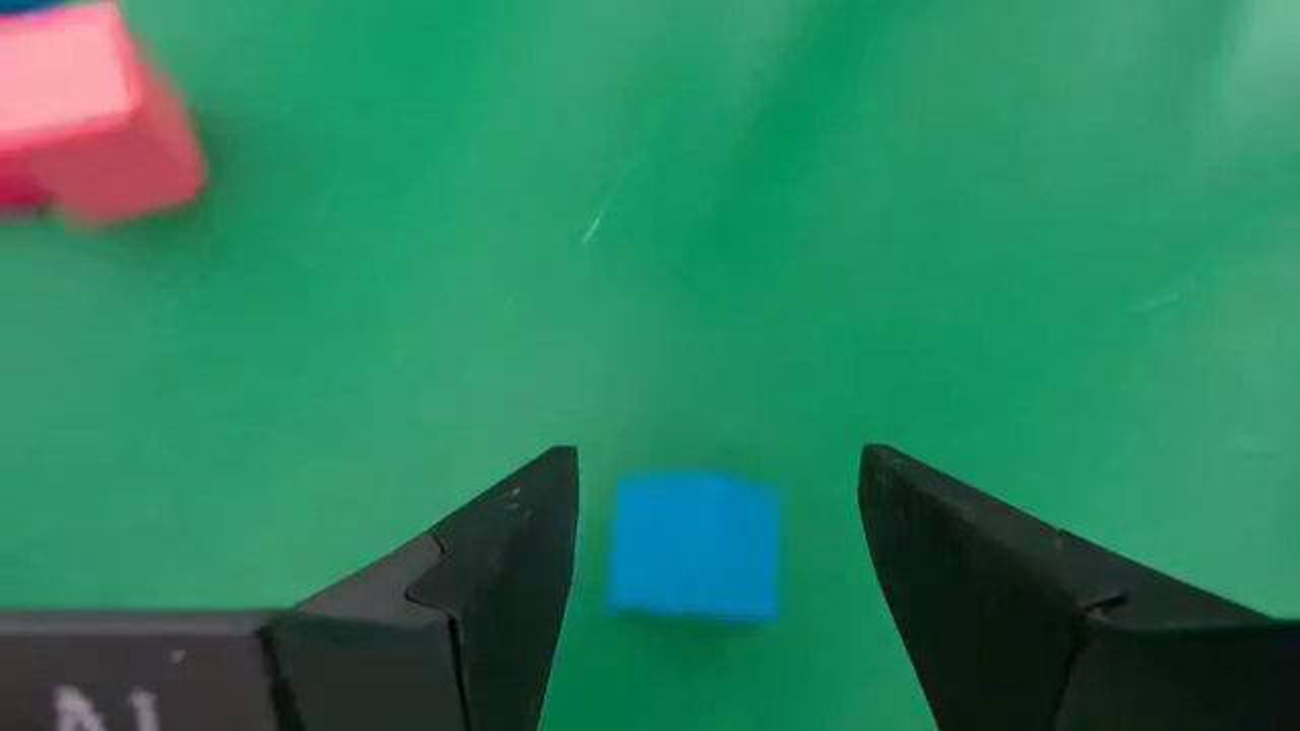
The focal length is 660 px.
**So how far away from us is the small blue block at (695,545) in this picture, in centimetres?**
roughly 14 cm

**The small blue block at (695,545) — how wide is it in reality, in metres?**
roughly 0.04 m

